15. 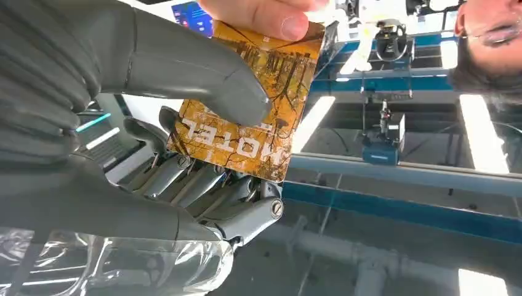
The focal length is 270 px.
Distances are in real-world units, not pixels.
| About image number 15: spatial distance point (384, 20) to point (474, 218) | 1.50 metres |
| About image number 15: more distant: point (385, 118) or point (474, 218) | Point (385, 118) |
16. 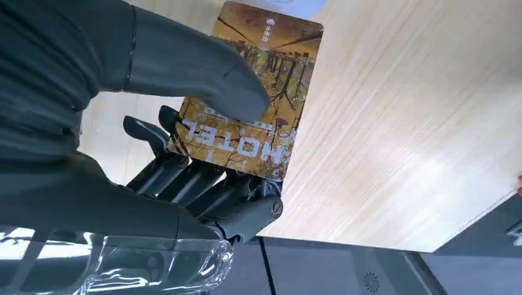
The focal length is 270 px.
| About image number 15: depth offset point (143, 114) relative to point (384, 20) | 1.86 metres |
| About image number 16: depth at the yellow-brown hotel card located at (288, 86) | 0.12 metres |
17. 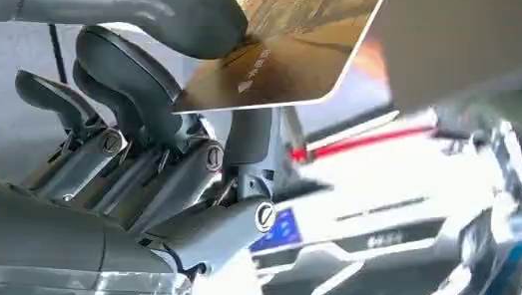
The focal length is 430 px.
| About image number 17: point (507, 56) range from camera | 0.24 metres |
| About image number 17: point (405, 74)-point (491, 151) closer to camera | Point (405, 74) |
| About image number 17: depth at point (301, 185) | 1.58 metres |
